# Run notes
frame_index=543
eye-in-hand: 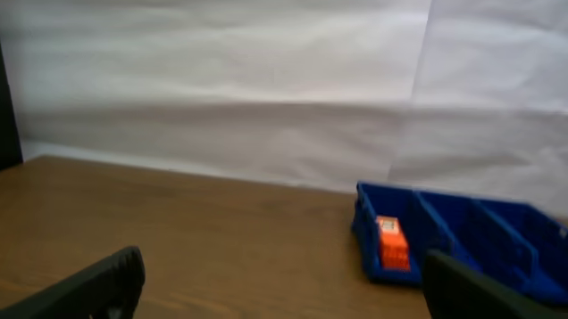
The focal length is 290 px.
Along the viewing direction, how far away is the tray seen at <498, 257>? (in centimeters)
41.8 cm.
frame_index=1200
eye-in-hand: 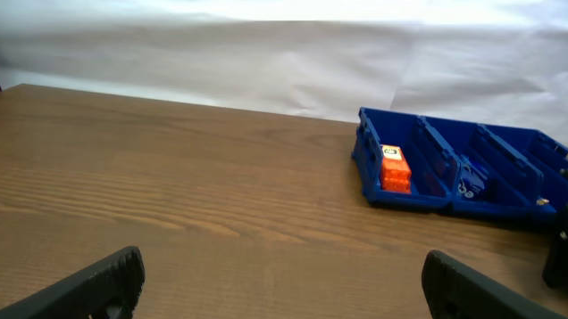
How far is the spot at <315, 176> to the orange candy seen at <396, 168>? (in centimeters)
11.4 cm.
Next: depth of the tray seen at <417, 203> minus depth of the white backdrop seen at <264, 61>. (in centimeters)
-19.3 cm.
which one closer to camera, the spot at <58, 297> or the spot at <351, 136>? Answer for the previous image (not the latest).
The spot at <58, 297>.
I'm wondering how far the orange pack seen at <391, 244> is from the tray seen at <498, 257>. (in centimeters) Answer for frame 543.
15.6 cm.
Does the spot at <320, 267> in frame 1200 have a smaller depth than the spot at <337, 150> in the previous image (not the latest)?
Yes.
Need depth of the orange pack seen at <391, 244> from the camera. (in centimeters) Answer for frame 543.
41.2 cm.
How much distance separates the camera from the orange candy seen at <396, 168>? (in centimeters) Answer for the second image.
39.8 cm.
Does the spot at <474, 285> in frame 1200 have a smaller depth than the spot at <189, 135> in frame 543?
Yes.
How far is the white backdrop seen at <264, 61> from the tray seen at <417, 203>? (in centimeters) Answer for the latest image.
37.9 cm.
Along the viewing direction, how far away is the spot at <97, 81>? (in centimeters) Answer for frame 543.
60.1 cm.
